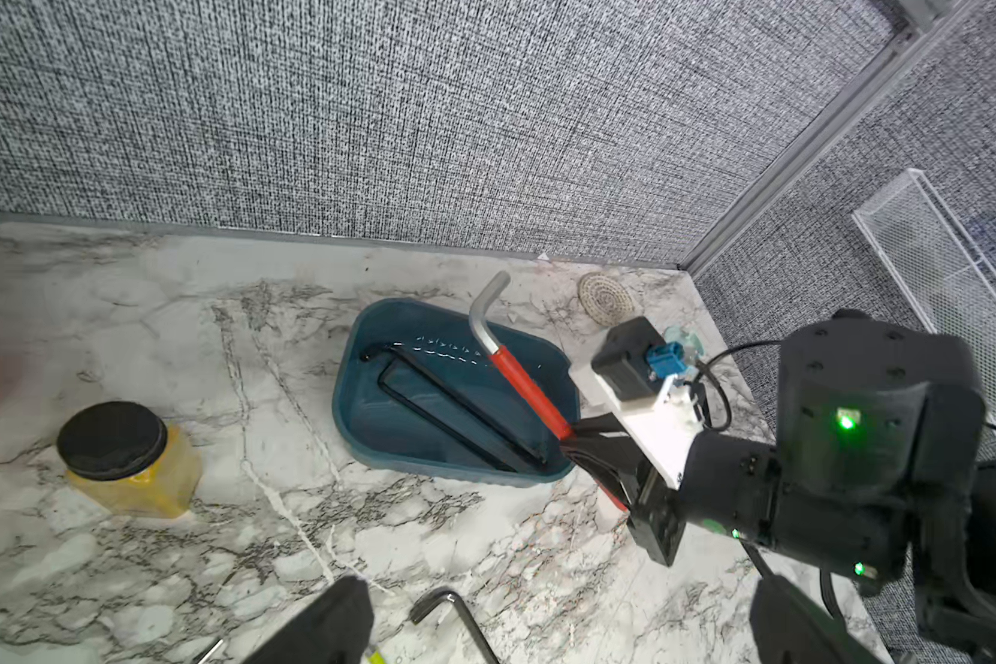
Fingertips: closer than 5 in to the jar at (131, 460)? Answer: no
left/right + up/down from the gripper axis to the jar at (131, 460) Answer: 9.6 in left, 2.5 in down
